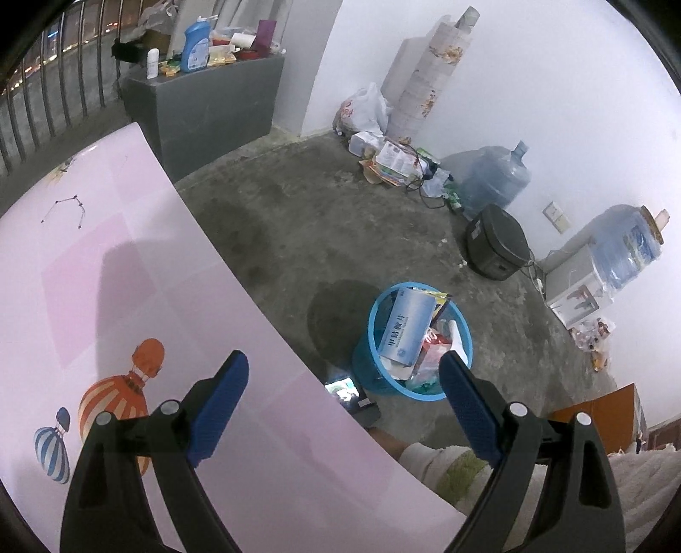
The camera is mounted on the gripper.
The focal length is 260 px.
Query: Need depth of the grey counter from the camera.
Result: The estimated depth of the grey counter from the camera is 60.4 centimetres.
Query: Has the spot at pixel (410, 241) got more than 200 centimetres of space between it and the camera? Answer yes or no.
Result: no
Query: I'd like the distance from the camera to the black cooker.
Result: The z-distance from the camera to the black cooker is 82.0 centimetres.
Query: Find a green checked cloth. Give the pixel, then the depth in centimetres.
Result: I can't find the green checked cloth in this picture.
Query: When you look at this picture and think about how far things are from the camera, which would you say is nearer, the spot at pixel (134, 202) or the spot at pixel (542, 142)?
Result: Weighing the spot at pixel (134, 202) against the spot at pixel (542, 142) for camera distance, the nearer is the spot at pixel (134, 202).
